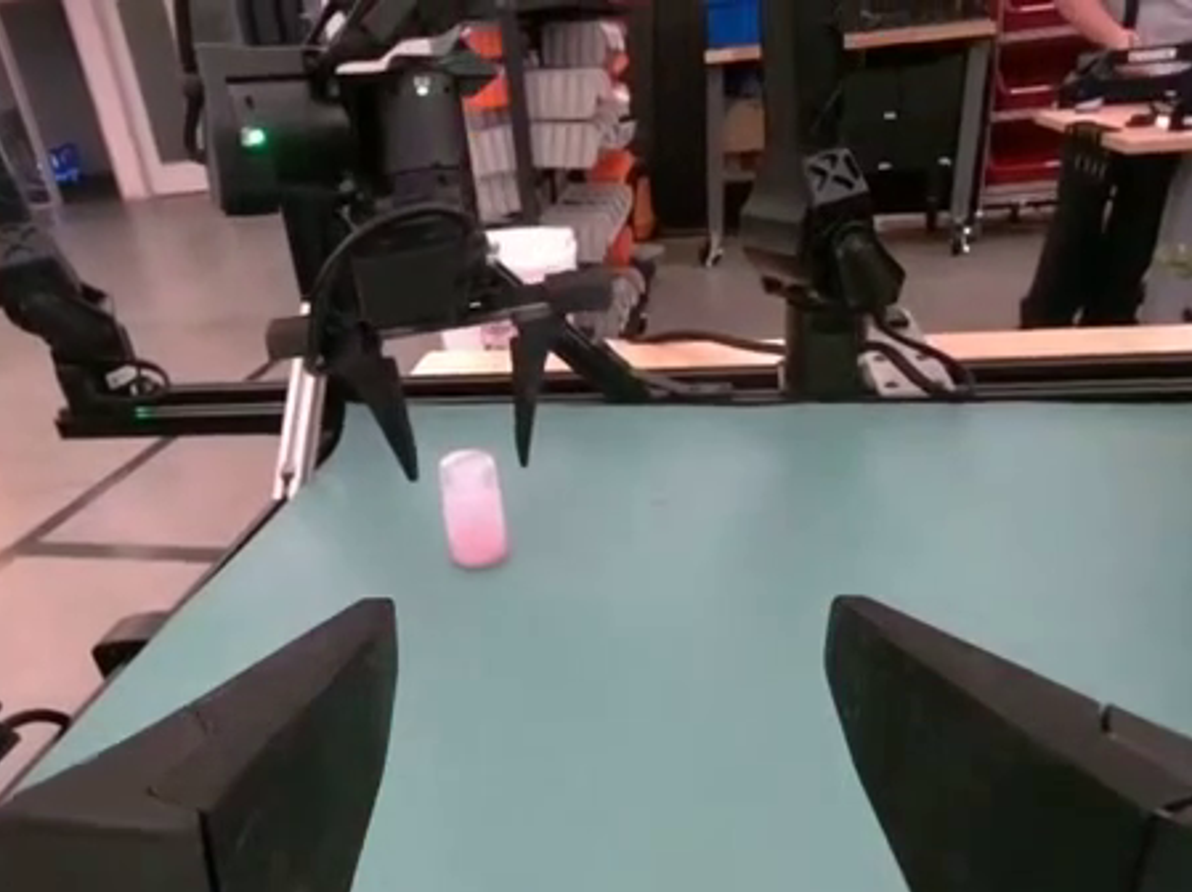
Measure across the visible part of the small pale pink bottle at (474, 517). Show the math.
Physical size ~ 6.7 cm
Edges: (463, 449), (482, 567)
Size in pixels = sqrt((482 - 463)**2 + (567 - 449)**2) = 120 px
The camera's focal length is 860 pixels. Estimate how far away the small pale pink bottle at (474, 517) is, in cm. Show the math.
Distance = focal length * physical size / size in pixels = 860 * 6.7 / 120 = 48.0 cm
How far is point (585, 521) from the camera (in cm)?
51.0
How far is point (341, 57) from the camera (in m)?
0.399
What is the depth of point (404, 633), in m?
0.438
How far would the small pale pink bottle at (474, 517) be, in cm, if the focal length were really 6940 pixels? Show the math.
Distance = focal length * physical size / size in pixels = 6940 * 6.7 / 120 = 387.5 cm
